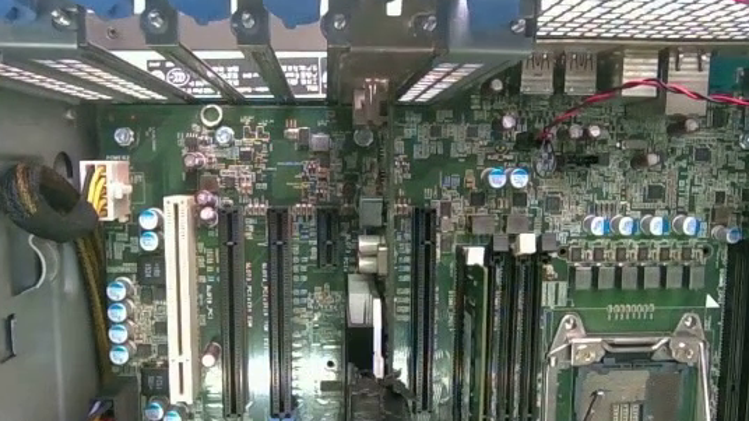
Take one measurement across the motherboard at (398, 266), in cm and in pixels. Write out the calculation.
True span ≈ 27.9 cm
Edges: (107, 249), (733, 286)
Apparent span = √((733 − 107)² + (286 − 249)²) = 627 px
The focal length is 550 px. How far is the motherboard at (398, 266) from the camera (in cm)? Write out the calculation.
Depth = focal length × true span / apparent span = 550 × 27.9 / 627 = 24.5 cm
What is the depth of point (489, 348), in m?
0.244
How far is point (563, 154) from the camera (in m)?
0.236
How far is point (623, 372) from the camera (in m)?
0.247
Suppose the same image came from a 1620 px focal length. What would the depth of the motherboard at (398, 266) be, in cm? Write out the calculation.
Depth = focal length × true span / apparent span = 1620 × 27.9 / 627 = 72.1 cm
